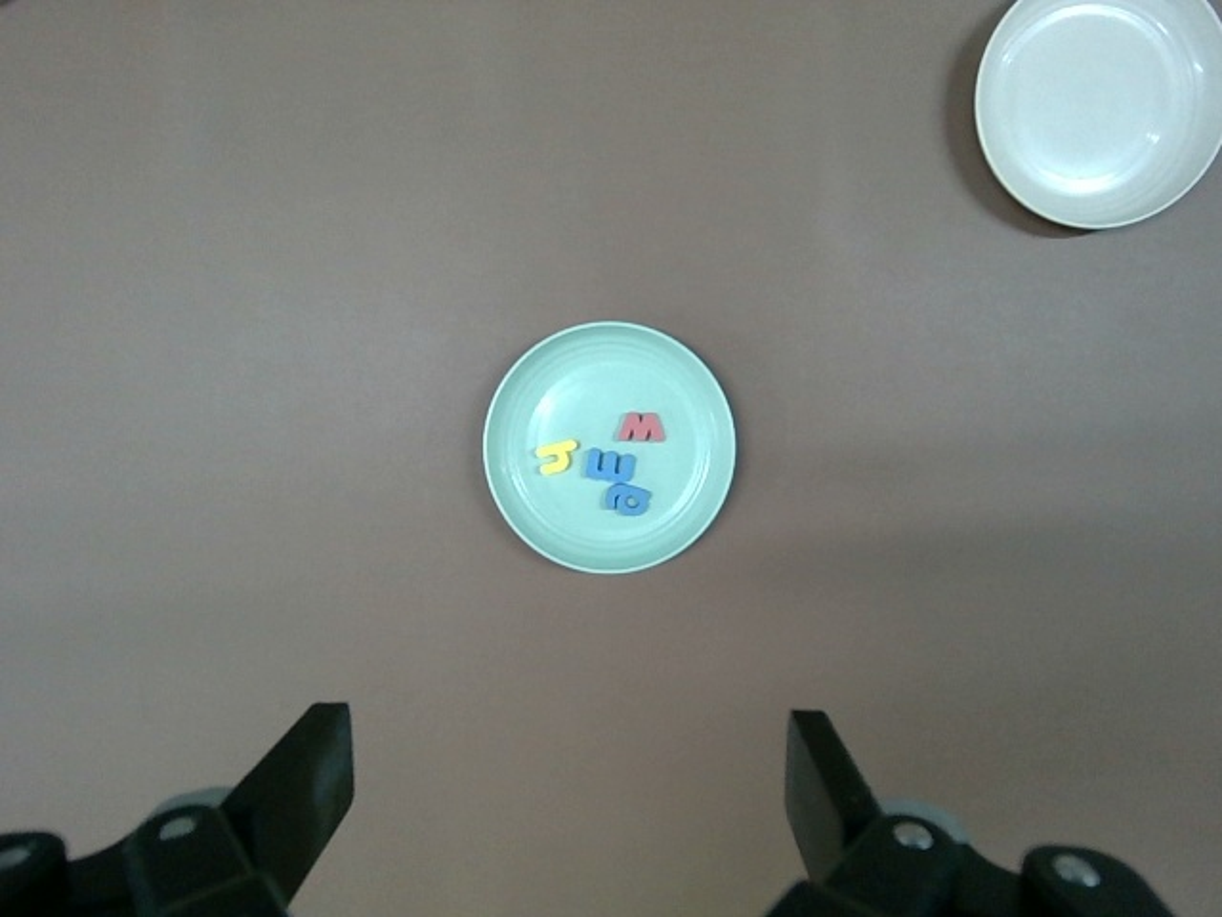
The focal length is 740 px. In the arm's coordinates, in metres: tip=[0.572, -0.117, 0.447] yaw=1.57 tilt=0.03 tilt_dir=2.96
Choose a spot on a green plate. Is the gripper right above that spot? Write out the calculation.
Green plate: pixel (552, 526)
Spot straight below the gripper: (602, 511)
Offset right in the picture ~ -0.041 m
Offset up in the picture ~ -0.012 m
Picture right, in the arm's axes = (cos(yaw), sin(yaw)) = (cos(1.57), sin(1.57)) = (0.001, 1.000)
Picture up, in the arm's axes = (-sin(yaw), cos(yaw)) = (-1.000, 0.001)
Move = offset right * picture right + offset up * picture up = -0.041 * (0.001, 1.000) + (-0.012) * (-1.000, 0.001) = (0.012, -0.041) m
Target = tip + move = (0.572, -0.117) + (0.012, -0.041) = (0.584, -0.158) m
Distance to move = sqrt(0.012**2 + (-0.041)**2) = 0.043 m
Lined up (within 0.02 m)? 0.043 >= 0.02, so no
